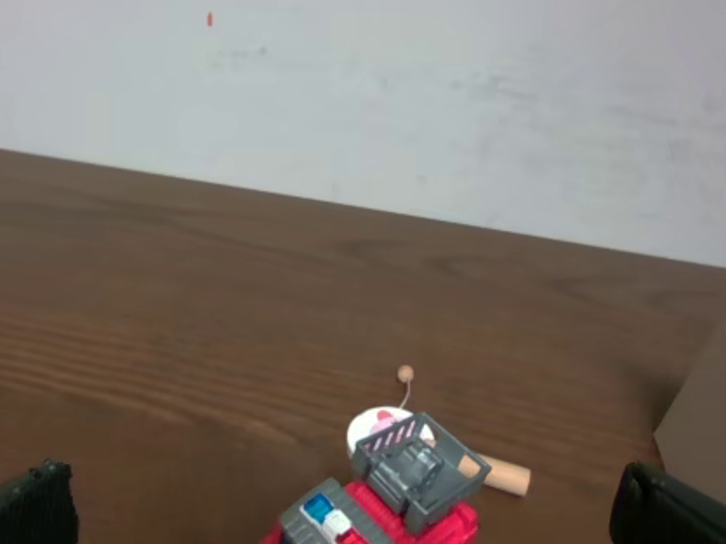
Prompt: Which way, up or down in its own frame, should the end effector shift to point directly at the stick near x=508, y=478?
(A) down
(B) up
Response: (A) down

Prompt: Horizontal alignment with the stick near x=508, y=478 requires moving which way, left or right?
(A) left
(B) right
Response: (B) right

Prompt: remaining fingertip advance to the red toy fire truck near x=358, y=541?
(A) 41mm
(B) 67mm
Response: (B) 67mm

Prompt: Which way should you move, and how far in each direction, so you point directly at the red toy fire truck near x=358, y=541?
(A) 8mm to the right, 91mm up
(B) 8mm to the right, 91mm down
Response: (B) 8mm to the right, 91mm down

